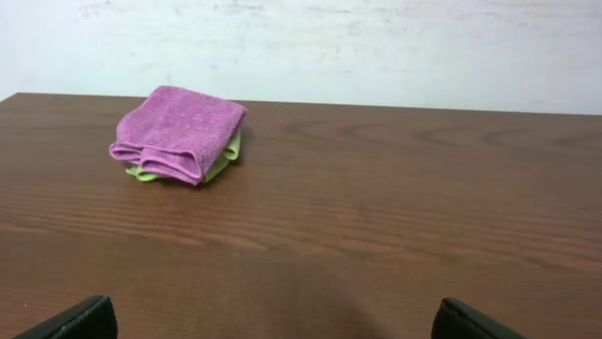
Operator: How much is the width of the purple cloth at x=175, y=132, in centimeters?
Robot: 12.3
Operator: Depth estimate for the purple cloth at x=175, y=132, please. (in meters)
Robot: 0.395
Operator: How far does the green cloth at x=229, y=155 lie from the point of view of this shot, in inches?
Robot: 16.2
